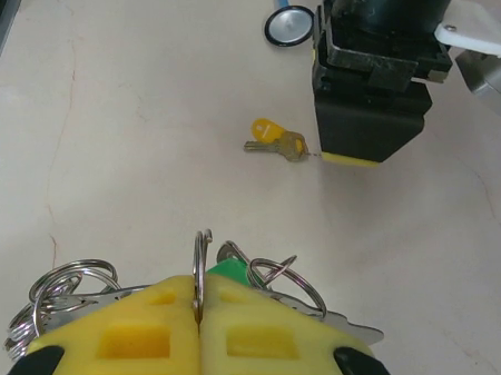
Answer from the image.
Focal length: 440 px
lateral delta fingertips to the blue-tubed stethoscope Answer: 0.083 m to the right.
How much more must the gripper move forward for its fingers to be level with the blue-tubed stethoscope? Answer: 0.330 m.
